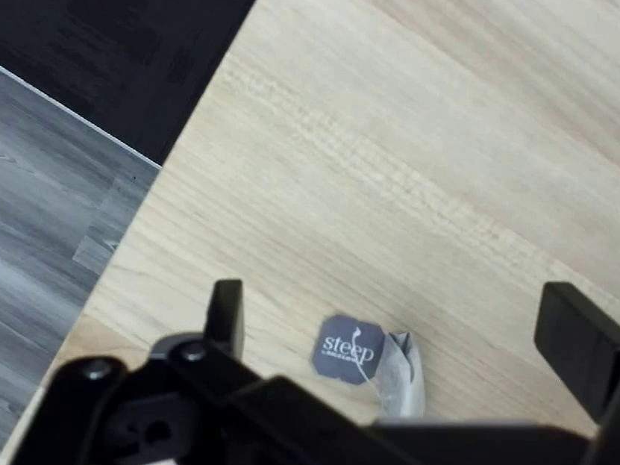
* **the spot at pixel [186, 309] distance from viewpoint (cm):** 23.1
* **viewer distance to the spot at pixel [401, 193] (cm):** 22.0
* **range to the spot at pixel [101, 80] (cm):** 104.0
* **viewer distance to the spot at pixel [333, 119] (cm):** 21.5
